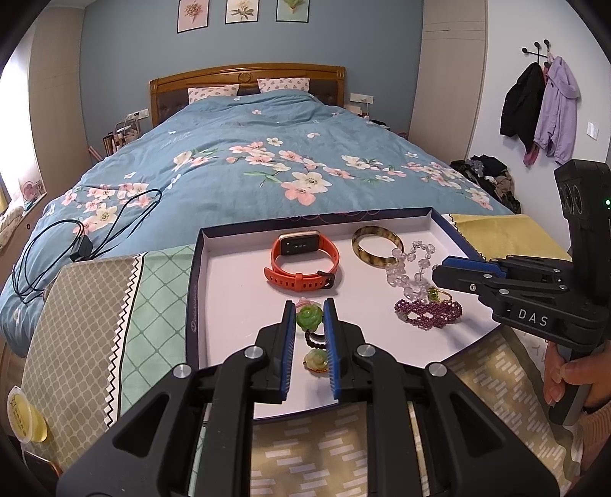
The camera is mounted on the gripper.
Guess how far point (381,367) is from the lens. Approximately 6.8 cm.
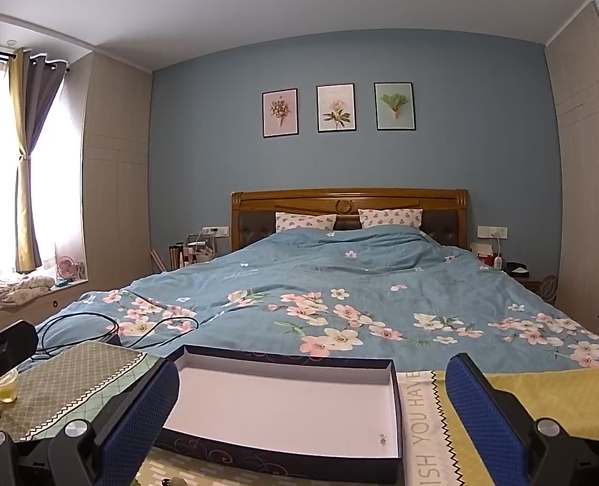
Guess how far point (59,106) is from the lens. Approximately 212.1 cm.
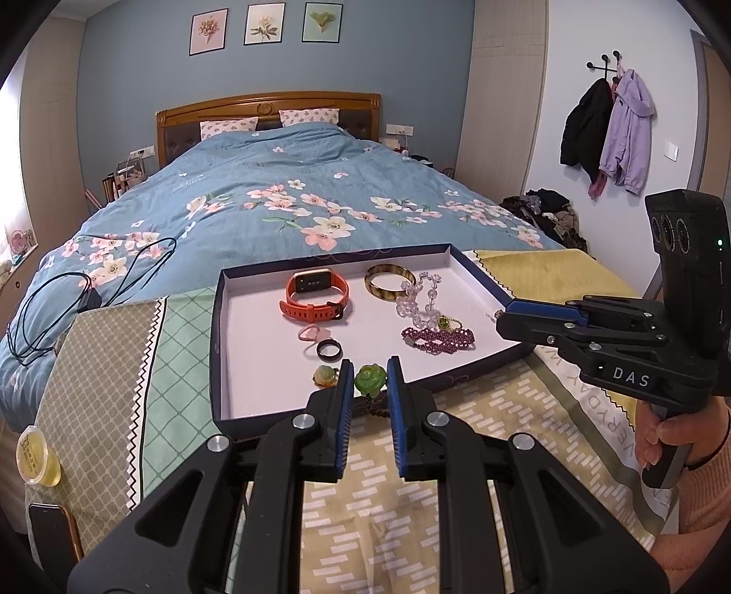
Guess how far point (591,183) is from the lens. Approximately 118.3 cm.
